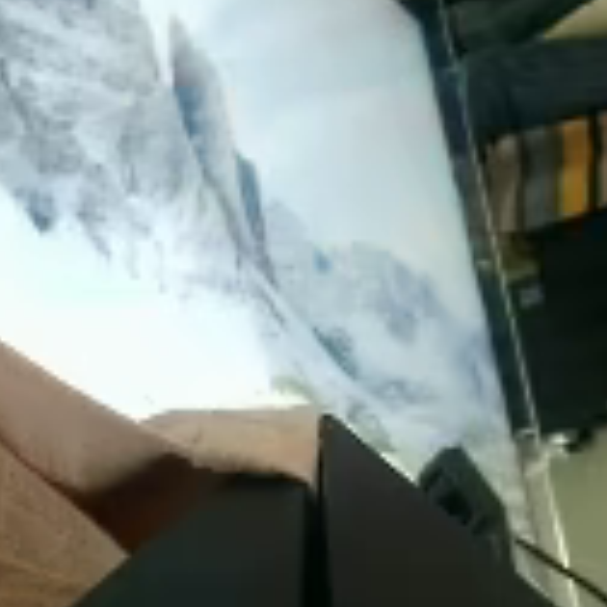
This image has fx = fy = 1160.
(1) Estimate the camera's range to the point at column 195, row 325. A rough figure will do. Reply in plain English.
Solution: It's roughly 673 mm from the lens.
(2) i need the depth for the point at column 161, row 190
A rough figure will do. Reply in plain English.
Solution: That's 688 mm.
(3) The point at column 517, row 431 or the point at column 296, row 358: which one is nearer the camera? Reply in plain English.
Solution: the point at column 296, row 358
